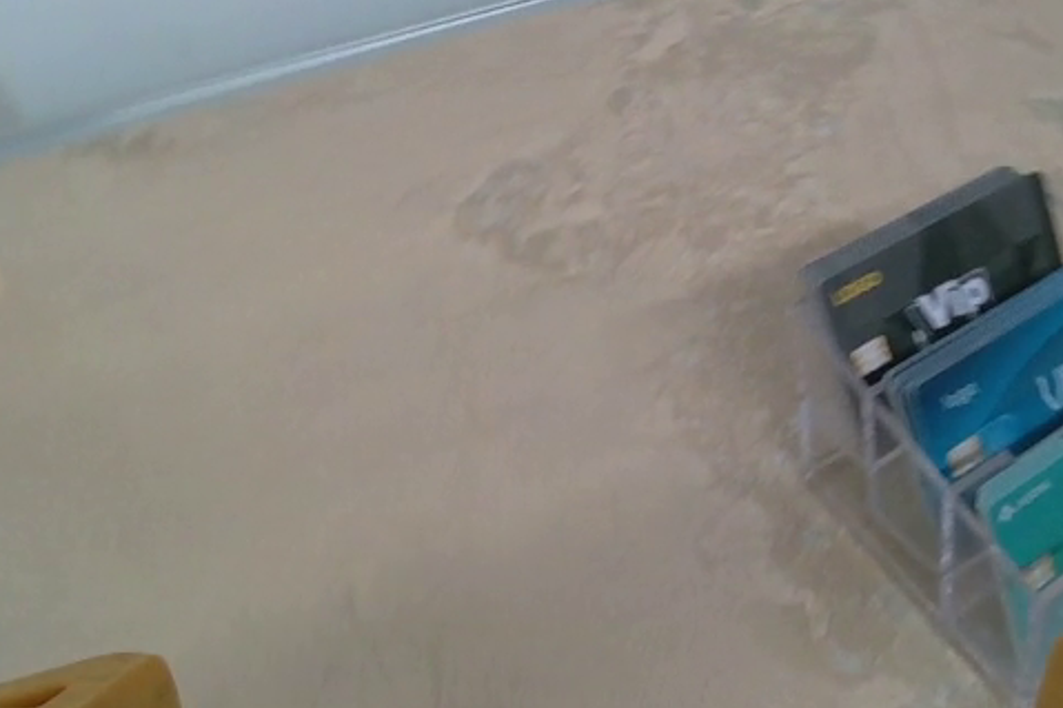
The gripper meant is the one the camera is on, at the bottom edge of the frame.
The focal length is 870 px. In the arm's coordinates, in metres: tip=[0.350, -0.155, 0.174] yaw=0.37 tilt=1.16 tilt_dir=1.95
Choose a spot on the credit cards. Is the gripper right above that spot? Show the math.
Credit cards: pixel (1013, 382)
Going straight down, the gripper lands: below the picture
Gap right in the picture ≈ 0.115 m
Gap up in the picture ≈ 0.123 m
Picture right, in the arm's axes = (cos(yaw), sin(yaw)) = (cos(0.37), sin(0.37)) = (0.932, 0.362)
Picture up, in the arm's axes = (-sin(yaw), cos(yaw)) = (-0.362, 0.932)
Move = gap right × picture right + gap up × picture up = 0.115 × (0.932, 0.362) + 0.123 × (-0.362, 0.932) = (0.063, 0.156) m
Goal = tip + move = (0.350, -0.155) + (0.063, 0.156) = (0.413, 0.001) m
Length of the move = √(0.063² + 0.156²) = 0.168 m
Lined up (within 0.02 m)? 0.168 ≥ 0.02, so no
